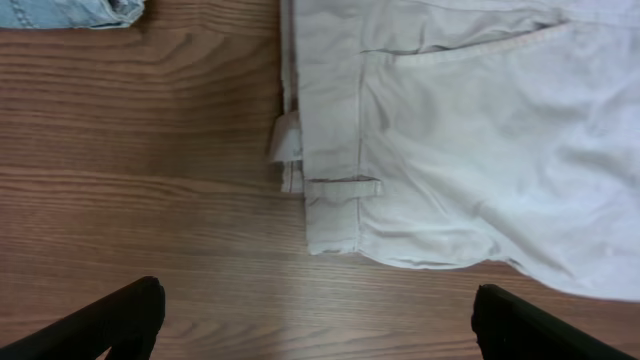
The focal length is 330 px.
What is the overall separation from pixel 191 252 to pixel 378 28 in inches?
10.45

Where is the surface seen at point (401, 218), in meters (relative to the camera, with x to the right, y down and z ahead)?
(0.076, 0.036, 0.310)

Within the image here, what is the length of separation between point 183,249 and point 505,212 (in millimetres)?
312

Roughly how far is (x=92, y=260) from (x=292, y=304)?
8.06 inches

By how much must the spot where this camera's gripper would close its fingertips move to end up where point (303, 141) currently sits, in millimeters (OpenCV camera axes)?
(-15, -68, 190)

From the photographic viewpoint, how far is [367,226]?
0.312 m

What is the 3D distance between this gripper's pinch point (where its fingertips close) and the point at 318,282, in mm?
247

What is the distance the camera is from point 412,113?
27.9cm

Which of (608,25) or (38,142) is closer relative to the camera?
(608,25)

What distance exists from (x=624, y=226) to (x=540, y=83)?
0.577 feet

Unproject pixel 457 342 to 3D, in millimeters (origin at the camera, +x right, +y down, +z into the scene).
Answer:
(152, 180, 360)

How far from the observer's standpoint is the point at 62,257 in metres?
0.318

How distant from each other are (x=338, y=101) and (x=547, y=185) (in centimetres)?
21.0

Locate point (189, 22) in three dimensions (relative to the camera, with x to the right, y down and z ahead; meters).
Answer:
(-0.104, -0.125, 0.254)

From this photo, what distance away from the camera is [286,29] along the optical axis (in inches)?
10.10

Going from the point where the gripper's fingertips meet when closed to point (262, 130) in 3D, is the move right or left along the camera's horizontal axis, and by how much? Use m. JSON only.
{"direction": "left", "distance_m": 0.050}

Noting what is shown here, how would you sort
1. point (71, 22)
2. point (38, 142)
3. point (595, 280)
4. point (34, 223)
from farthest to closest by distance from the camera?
point (595, 280) → point (34, 223) → point (38, 142) → point (71, 22)

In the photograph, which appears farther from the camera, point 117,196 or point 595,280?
point 595,280

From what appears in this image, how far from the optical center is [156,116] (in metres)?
0.277

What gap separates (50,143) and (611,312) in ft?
1.915

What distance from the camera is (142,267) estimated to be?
32.3 cm

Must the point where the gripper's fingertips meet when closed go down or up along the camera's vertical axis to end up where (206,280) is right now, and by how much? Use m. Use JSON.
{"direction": "down", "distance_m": 0.068}

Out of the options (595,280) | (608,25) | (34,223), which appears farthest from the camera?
(595,280)

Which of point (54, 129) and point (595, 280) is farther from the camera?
point (595, 280)

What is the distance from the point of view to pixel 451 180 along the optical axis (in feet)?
0.974

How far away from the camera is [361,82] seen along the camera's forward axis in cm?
27.0

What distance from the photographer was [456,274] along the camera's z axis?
33.1 cm
